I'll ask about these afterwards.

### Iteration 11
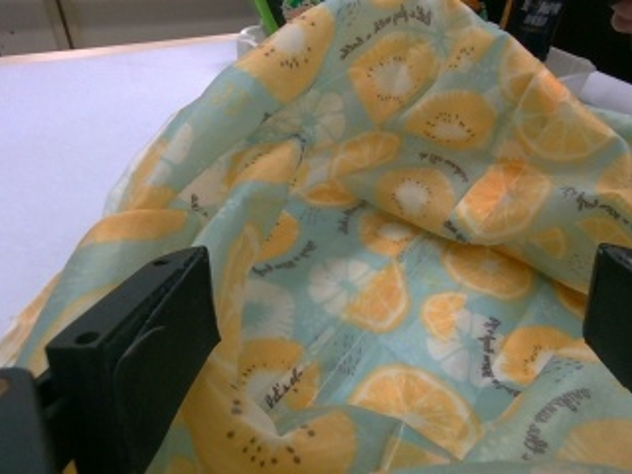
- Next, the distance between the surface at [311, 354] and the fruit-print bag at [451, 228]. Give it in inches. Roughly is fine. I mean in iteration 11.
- 4 inches

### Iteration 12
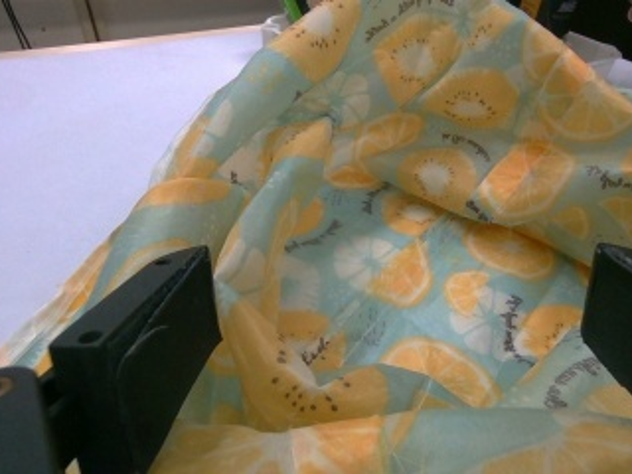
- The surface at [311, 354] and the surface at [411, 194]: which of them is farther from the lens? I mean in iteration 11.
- the surface at [411, 194]
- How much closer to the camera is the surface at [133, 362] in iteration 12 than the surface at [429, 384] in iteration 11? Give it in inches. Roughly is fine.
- 4 inches
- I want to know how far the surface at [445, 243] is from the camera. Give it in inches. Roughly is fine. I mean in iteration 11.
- 9 inches
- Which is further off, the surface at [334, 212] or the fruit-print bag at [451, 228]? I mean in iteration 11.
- the surface at [334, 212]
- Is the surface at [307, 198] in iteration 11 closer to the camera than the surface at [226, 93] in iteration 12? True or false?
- false
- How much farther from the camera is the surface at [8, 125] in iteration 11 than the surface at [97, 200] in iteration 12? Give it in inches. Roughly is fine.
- 2 inches
